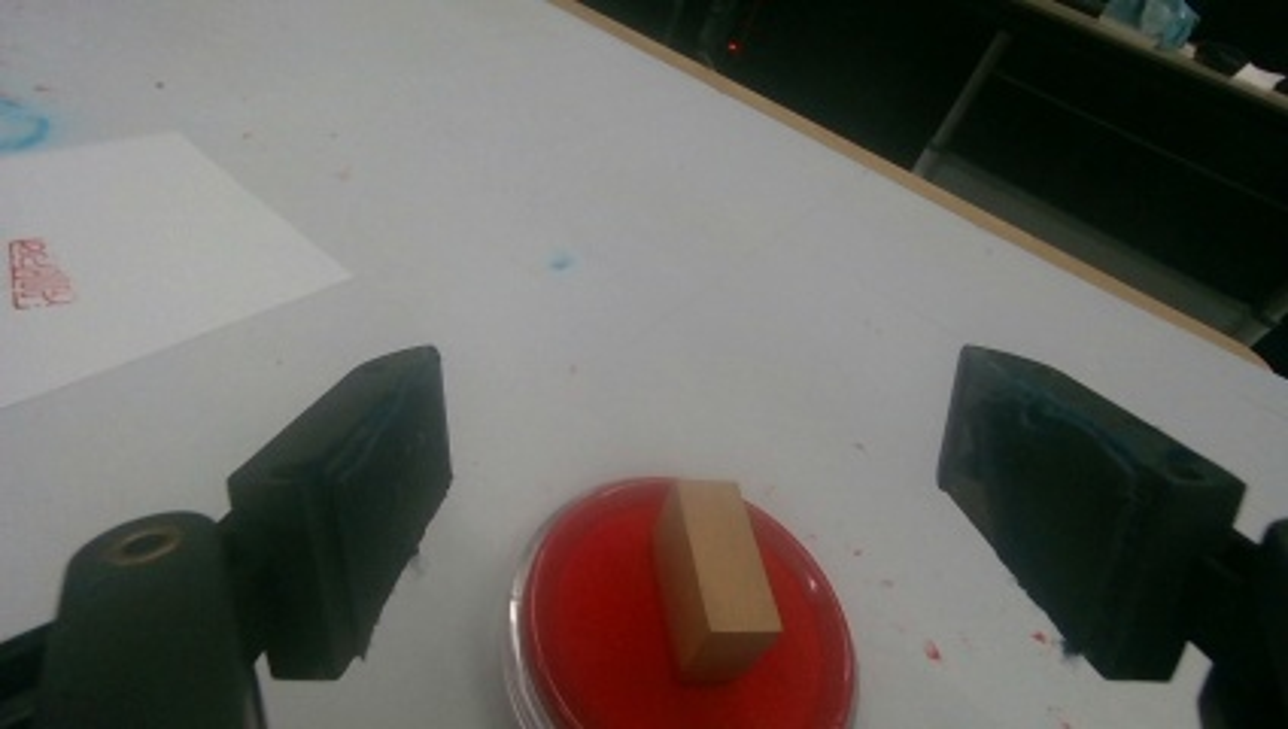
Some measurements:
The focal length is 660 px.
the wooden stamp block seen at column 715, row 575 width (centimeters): 2
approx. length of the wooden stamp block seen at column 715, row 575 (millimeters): 40
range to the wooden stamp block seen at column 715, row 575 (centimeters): 13
